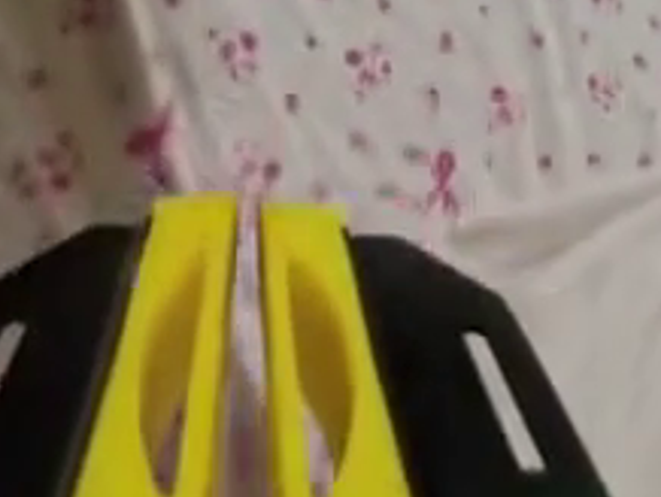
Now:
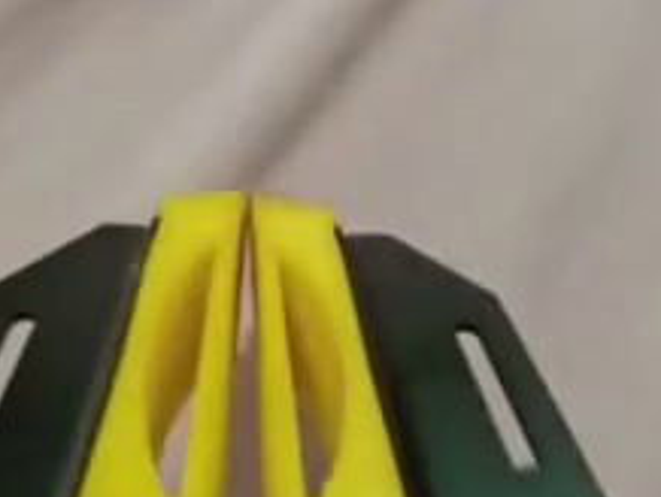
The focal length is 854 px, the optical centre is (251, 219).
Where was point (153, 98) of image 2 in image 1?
out of view
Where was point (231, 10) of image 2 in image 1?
out of view
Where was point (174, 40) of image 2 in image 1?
out of view
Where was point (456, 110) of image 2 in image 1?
out of view
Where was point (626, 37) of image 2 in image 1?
out of view
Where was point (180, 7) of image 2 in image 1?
out of view
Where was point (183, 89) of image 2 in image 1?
out of view
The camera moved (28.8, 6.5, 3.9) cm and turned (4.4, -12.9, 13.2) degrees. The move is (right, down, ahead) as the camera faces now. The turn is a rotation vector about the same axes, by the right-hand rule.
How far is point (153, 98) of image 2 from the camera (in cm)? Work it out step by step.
Match in image 1: out of view, so can't triangulate
Estimated depth ≈ 24.3 cm
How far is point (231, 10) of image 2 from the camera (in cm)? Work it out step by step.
Match in image 1: out of view, so can't triangulate
Estimated depth ≈ 25.2 cm
